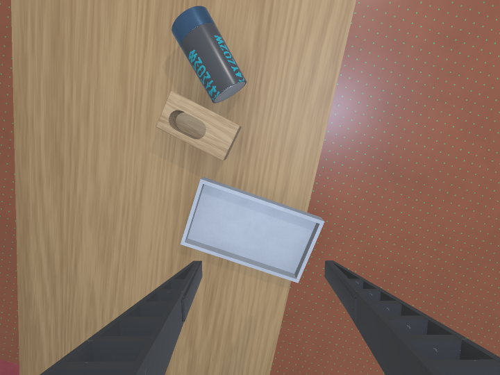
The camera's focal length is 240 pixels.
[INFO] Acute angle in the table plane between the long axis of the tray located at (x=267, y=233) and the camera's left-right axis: 19°
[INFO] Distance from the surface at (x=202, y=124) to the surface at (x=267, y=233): 12.0 cm
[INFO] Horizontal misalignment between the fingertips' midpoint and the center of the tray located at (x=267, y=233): 1.1 cm
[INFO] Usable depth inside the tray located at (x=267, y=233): 0.9 cm
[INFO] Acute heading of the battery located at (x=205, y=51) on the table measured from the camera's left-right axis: 60°
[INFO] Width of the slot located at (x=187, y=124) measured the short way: 1.6 cm
